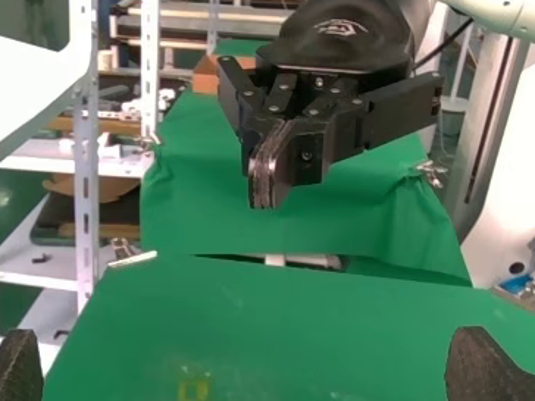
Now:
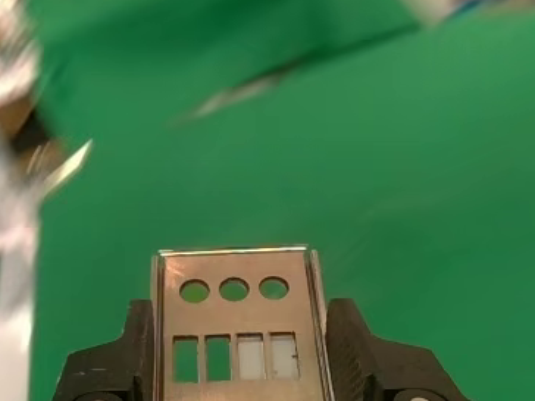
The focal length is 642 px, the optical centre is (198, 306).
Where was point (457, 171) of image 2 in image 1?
[309, 383]
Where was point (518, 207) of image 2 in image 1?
out of view
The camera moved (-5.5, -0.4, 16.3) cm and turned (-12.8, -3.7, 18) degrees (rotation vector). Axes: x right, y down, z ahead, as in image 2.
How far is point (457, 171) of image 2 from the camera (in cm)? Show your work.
In image 1: (309, 383)
Lens distortion: small
Without the rotation = (309, 383) rotated by (12.8, 3.7, -18) degrees = (348, 196)
Shift in x = 348 − 457 = -109 px
Pixels from centre = 348 − 198 = 150 px
Depth = (focal length × move right − pixels from centre × move ahead) ÷ shift = (642 × (-5.5) − 150 × 16.3) ÷ (-109) = (-3531 − 2445) ÷ (-109) = -5976 ÷ (-109) = 54.8 cm
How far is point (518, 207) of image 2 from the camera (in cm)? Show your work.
In image 1: out of view, so can't triangulate
Depth ≈ 50.4 cm
